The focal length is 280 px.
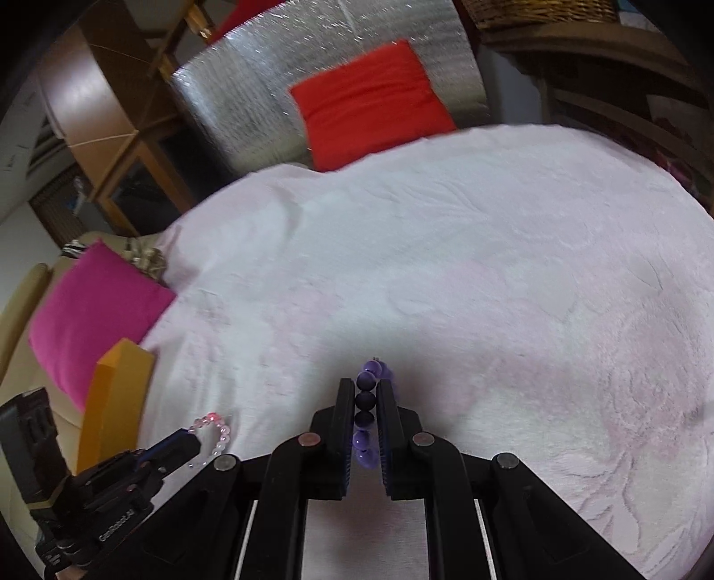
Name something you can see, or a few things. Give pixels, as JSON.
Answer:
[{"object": "purple bead bracelet", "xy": [366, 404]}, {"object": "magenta cushion", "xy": [98, 308]}]

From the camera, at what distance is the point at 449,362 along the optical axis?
0.574 feet

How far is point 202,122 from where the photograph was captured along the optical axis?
27.78 inches

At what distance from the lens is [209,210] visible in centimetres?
57.2

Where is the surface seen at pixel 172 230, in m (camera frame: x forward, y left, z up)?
(0.611, 0.527, 0.234)

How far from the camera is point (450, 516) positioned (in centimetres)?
4.4

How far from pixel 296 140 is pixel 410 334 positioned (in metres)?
0.929

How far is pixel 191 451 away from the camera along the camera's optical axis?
0.158 meters

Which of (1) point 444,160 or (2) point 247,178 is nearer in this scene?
(1) point 444,160

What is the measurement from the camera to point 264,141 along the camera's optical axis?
0.816m

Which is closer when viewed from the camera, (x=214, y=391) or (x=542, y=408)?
(x=542, y=408)

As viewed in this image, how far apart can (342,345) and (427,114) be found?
670mm

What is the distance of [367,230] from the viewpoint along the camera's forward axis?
312 millimetres

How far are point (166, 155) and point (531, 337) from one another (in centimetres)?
108.5

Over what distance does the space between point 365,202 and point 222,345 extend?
271 mm

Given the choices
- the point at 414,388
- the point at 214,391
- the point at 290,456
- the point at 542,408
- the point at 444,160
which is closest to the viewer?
the point at 290,456

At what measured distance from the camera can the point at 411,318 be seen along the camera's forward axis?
0.209 metres

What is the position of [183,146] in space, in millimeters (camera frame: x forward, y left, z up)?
(716, 656, 621)
